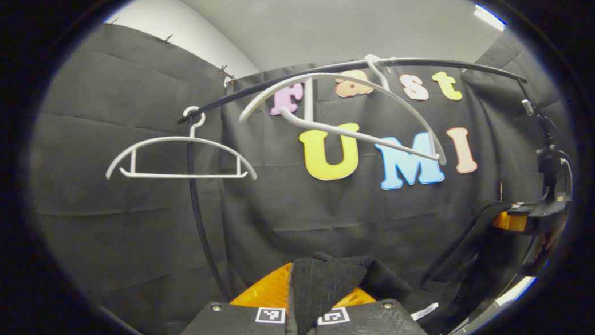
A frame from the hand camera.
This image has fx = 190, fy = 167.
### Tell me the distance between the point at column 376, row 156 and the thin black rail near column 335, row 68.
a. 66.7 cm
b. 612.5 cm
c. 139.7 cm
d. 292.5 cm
a. 66.7 cm

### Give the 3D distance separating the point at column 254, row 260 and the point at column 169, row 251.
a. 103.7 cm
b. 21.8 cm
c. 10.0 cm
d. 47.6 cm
d. 47.6 cm

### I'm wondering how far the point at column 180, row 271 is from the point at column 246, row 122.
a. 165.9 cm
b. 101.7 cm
b. 101.7 cm

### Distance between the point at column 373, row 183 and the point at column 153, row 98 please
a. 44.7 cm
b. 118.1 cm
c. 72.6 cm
b. 118.1 cm

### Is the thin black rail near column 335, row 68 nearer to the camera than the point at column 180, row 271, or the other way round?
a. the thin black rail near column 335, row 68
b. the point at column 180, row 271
a. the thin black rail near column 335, row 68

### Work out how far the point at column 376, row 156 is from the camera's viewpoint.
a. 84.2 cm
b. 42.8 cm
a. 84.2 cm

